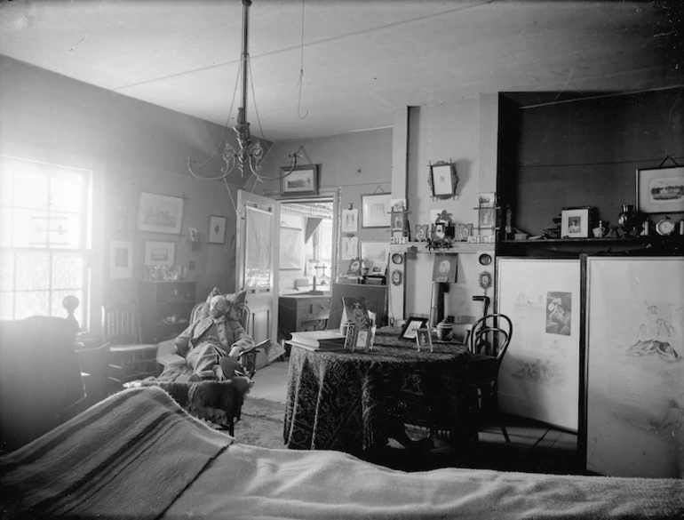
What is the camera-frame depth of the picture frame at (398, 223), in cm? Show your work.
Edge pixels: (402, 210), (402, 236)
Real size across the line of sight ≈ 31.8 cm
Size in the image = 236 - 210 = 26 px
Focal length ≈ 460 px
Depth = focal length × real size / size in the image = 460 × 31.8 / 26 = 562.6 cm
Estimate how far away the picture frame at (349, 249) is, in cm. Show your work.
Edge pixels: (349, 236), (349, 260)
Real size across the line of sight ≈ 33.5 cm
Size in the image = 260 - 236 = 24 px
Depth = focal length × real size / size in the image = 460 × 33.5 / 24 = 642.1 cm
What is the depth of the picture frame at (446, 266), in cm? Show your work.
Edge pixels: (446, 252), (446, 283)
Real size across the line of sight ≈ 34.6 cm
Size in the image = 283 - 252 = 31 px
Depth = focal length × real size / size in the image = 460 × 34.6 / 31 = 513.4 cm
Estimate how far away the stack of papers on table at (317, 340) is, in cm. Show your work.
Edge pixels: (290, 340), (345, 338)
Real size across the line of sight ≈ 39.4 cm
Size in the image = √((345 - 290)² + (340 - 338)²) = 55 px
Depth = focal length × real size / size in the image = 460 × 39.4 / 55 = 329.5 cm
